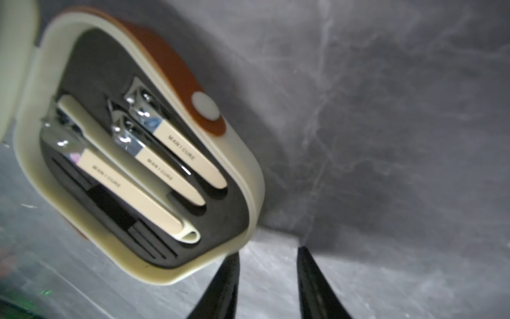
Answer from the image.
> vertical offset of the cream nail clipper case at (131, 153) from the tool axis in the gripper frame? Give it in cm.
Move the gripper 5.5 centimetres up.
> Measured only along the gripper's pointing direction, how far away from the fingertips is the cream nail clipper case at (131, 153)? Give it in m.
Estimated 0.006 metres.
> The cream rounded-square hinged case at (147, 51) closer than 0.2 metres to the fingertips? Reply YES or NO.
YES
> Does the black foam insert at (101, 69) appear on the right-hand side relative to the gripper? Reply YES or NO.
NO
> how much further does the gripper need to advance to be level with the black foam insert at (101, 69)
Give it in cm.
I'd say 0.9 centimetres.
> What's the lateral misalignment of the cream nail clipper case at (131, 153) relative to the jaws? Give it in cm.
About 5.4 centimetres left, I think.
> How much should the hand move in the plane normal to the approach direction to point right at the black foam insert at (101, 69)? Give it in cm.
Go 5.8 centimetres left and 8.6 centimetres up.
